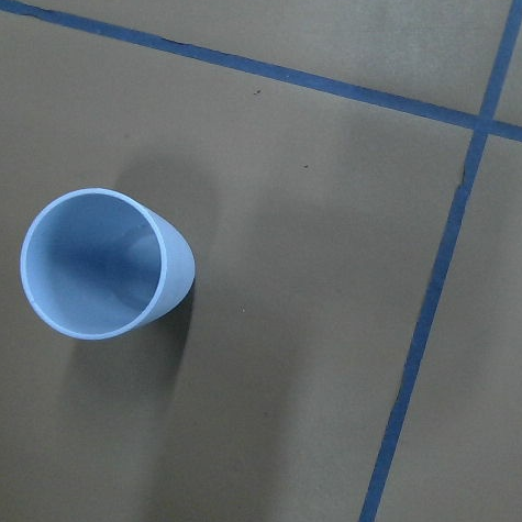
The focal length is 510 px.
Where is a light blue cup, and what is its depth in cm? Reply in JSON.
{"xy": [108, 266], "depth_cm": 34.9}
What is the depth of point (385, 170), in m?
0.351
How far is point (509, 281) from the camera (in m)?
0.340
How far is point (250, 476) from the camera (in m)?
0.350
